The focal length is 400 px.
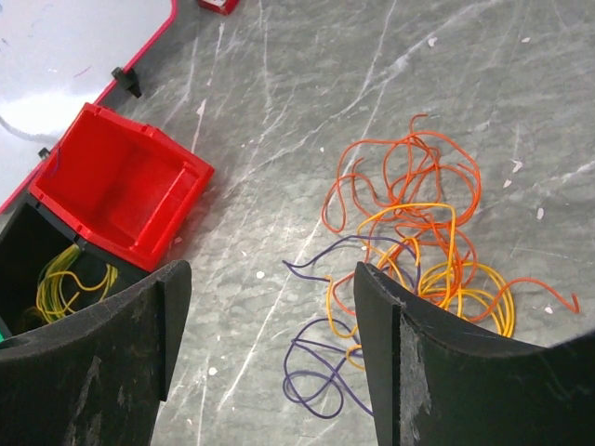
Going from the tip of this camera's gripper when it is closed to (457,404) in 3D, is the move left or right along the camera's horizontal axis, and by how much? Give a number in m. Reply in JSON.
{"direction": "right", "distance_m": 0.034}

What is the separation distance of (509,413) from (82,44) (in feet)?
1.972

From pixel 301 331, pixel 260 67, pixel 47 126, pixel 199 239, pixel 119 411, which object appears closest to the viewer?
pixel 119 411

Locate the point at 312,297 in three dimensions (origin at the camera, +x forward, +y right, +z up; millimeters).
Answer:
(340, 13, -63)

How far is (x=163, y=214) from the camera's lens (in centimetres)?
38.9

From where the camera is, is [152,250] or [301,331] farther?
[152,250]

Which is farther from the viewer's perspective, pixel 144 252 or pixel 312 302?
pixel 144 252

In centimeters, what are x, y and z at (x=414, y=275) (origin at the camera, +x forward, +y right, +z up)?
(31.1, 8.9, -4.0)

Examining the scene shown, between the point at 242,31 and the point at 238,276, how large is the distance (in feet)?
1.021

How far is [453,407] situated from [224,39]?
526 millimetres

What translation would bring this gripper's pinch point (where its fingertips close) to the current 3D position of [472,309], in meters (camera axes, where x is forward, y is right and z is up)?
(0.137, 0.133, -0.043)

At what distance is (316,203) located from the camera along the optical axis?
1.209ft

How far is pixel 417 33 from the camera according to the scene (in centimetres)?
38.4

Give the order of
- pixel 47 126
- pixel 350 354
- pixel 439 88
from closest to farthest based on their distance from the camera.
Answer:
pixel 350 354, pixel 439 88, pixel 47 126

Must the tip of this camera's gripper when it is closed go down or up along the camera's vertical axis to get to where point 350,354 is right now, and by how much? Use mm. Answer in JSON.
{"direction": "down", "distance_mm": 83}

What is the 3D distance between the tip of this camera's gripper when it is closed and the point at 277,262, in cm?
21.7

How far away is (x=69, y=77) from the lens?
1.693ft

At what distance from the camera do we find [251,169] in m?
0.415

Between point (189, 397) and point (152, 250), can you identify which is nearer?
point (189, 397)

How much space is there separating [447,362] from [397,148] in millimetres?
308

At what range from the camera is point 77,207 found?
474mm

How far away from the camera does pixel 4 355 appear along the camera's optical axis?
6.1cm

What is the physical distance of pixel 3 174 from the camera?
55.5cm

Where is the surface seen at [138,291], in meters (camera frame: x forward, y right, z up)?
(0.112, -0.045, -0.019)

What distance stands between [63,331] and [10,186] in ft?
1.967

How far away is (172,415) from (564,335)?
12.46 inches

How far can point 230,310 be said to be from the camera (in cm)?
37.0
